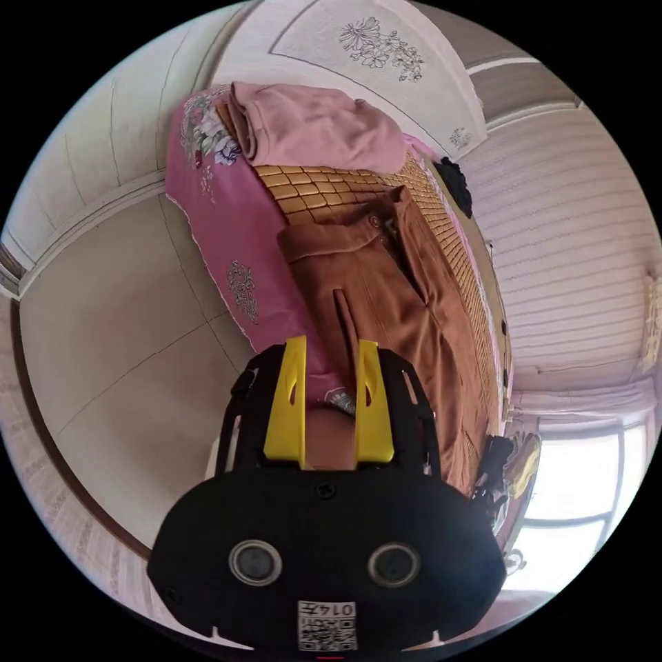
Q1. depth of the spot at x=483, y=343
Report lengths in millimeters. A rough figure will do. Tell me briefly.
A1. Somewhere near 761 millimeters.

Q2. Need to know the nearer one: the spot at x=258, y=405 or the spot at x=473, y=449. Tell me briefly.
A2. The spot at x=258, y=405 is nearer the lens.

Q3. Which of the spot at x=450, y=261 or the spot at x=282, y=178 is the shorter distance from the camera? Tell me briefly.
A3. The spot at x=282, y=178 is nearer.

Q4. How far is the spot at x=236, y=336 from me, looking through this camera (millimeters)? A rough figure will do. Tell me briefly.
A4. About 668 millimeters from the camera.

Q5. At what distance from the camera does the spot at x=203, y=351 appear (millimeters)? A rough figure will do. Tell me briefly.
A5. Roughly 591 millimeters from the viewpoint.

